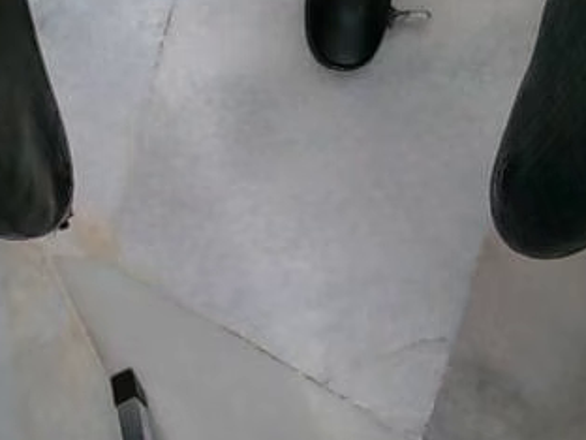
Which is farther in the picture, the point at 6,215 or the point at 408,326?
the point at 408,326

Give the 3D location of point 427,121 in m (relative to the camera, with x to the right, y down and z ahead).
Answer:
(0.116, -0.084, 0.664)

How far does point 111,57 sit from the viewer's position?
648 mm

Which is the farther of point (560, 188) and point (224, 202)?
point (224, 202)

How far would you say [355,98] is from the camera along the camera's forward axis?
660 mm

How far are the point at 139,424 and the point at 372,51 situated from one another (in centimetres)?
35.9

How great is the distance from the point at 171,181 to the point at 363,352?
0.227m

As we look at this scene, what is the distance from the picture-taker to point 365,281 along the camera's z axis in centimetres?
66.7

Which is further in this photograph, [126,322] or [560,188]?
[126,322]

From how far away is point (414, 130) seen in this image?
66.4 centimetres

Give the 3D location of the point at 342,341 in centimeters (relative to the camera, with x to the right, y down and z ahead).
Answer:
(4.5, 10.9, 66.8)

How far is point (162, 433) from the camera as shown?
2.184 ft

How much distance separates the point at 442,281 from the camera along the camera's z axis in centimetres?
67.1

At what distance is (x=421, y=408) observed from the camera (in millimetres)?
675

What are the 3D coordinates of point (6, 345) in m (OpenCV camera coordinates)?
(-0.256, 0.112, 0.657)

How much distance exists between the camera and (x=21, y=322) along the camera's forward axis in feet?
2.155

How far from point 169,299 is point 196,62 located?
0.674 feet

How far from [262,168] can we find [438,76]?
17.1cm

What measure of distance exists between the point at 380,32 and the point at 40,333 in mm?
389

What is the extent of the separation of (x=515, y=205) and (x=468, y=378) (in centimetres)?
61.1

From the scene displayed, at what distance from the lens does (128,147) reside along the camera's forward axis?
0.653 meters
